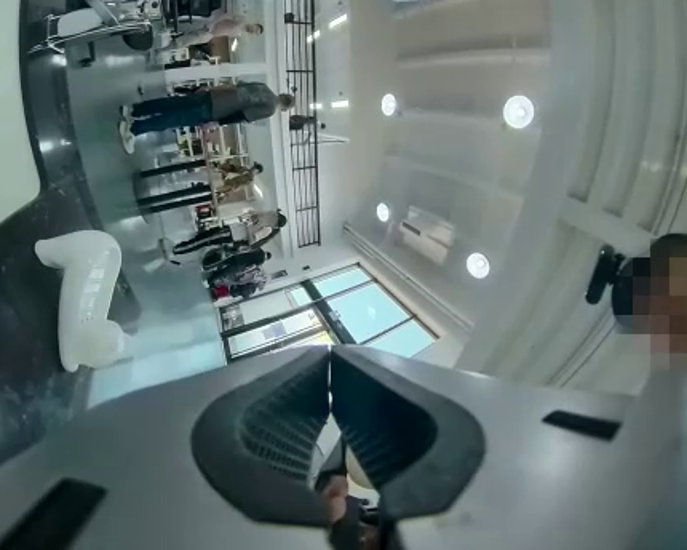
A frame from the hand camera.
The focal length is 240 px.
By my estimate, pixel (x=211, y=51) is 4.84 m from the camera.
The distance from the camera to pixel (x=387, y=155) is 7.03 m.
Pixel (x=211, y=51) lies at a distance from pixel (x=387, y=155) of about 6.74 m.
Of the two, pixel (x=420, y=90) and pixel (x=468, y=80), the one nearest the camera is pixel (x=468, y=80).
Checking pixel (x=243, y=87) against pixel (x=390, y=229), the farther from the camera turns out to be pixel (x=390, y=229).
Looking through the camera, pixel (x=441, y=63) is about 4.34 m away.
From pixel (x=441, y=63) to pixel (x=420, y=90) it is 0.93 m.
